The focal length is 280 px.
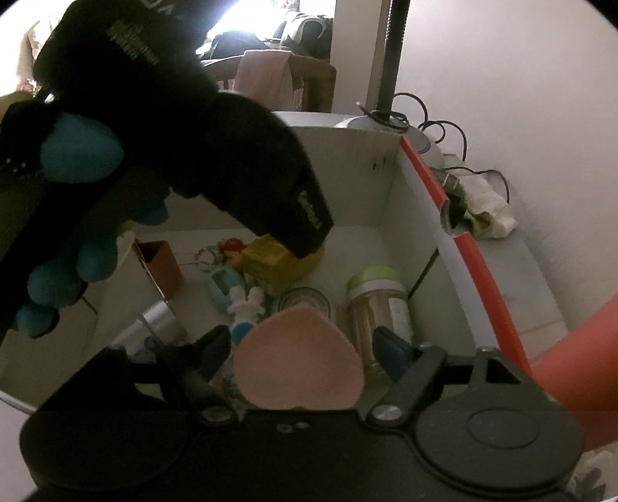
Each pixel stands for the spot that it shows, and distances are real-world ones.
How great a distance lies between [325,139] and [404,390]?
19.3 centimetres

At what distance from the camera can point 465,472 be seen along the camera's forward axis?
0.112 feet

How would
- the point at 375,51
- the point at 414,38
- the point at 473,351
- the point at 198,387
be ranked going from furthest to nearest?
the point at 375,51 > the point at 414,38 > the point at 473,351 > the point at 198,387

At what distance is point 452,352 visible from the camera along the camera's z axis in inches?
5.57

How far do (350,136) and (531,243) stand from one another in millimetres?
330

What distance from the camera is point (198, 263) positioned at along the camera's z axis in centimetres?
24.2

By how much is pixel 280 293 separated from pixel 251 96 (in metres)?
0.808

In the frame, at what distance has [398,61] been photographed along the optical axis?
12.37 inches

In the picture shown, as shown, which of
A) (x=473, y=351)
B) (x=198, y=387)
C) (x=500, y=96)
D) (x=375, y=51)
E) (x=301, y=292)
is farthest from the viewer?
(x=375, y=51)

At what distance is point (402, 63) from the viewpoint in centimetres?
64.5

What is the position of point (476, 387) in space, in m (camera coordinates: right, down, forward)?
(0.046, 0.033, 0.060)

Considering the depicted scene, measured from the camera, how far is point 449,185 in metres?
0.279

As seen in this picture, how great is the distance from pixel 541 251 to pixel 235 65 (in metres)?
0.915

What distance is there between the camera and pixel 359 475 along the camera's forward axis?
38mm

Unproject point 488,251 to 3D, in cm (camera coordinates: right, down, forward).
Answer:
(21.0, -1.3, 27.6)

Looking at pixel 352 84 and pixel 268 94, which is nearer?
pixel 268 94

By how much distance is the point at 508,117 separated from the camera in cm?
33.1

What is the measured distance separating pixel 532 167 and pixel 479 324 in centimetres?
35.9

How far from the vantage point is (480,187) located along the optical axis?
339 millimetres

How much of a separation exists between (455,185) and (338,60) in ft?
5.643

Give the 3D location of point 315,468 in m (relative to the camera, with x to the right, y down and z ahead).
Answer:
(0.002, 0.036, 0.041)

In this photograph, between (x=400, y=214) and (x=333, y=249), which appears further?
(x=333, y=249)

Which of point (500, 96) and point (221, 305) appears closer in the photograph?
point (221, 305)
